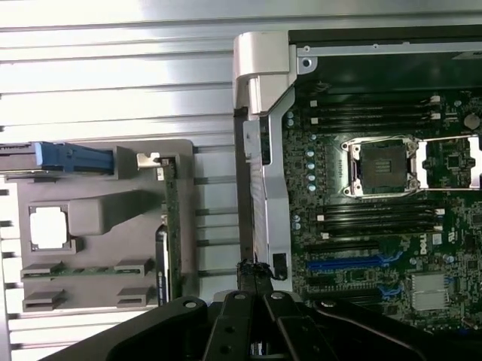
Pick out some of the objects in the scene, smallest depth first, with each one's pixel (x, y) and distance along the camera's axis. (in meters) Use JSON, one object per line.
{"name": "blue plastic part", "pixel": [70, 158], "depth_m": 0.242}
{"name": "blue plastic part", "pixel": [386, 293], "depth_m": 0.356}
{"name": "open computer chassis", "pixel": [362, 153], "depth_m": 0.360}
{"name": "blue plastic part", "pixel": [379, 260], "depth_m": 0.362}
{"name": "green motherboard", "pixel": [385, 197], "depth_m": 0.363}
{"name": "gray foam tray", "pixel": [134, 238], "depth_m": 0.370}

